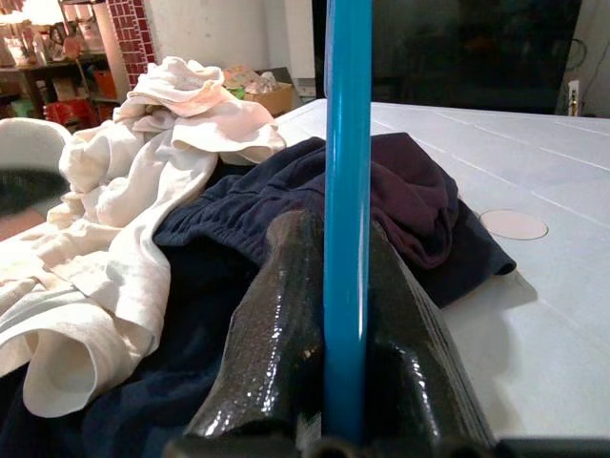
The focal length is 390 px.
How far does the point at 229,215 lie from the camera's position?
0.683ft

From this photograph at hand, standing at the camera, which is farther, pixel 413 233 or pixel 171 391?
pixel 413 233

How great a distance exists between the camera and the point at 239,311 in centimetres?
6.6

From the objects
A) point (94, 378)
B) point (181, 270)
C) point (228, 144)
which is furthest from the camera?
point (228, 144)

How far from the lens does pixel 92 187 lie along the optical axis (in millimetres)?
332

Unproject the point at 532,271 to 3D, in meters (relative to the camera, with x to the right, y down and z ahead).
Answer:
(0.160, 0.033, 0.271)

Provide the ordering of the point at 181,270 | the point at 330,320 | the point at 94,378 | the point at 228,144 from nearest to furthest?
1. the point at 330,320
2. the point at 94,378
3. the point at 181,270
4. the point at 228,144

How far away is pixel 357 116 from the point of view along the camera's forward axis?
6.6cm

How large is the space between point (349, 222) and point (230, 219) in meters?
0.150

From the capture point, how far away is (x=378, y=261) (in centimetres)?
7.4

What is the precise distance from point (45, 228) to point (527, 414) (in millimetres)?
358

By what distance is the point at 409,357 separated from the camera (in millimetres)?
56

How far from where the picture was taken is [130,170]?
0.998ft

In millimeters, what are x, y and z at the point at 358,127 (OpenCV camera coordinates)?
(9, -17, 66)

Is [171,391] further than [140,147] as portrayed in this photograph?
No

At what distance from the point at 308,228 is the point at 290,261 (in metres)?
0.013

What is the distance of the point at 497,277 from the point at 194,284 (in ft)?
0.664

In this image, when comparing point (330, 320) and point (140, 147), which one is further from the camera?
point (140, 147)

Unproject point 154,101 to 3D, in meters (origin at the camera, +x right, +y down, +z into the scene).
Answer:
(-0.132, -0.108, 0.338)

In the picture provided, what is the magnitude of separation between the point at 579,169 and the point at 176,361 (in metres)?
0.468

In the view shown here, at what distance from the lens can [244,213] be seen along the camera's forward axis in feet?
0.672

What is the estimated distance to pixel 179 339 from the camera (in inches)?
7.34

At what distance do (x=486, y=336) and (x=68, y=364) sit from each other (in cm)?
21.2
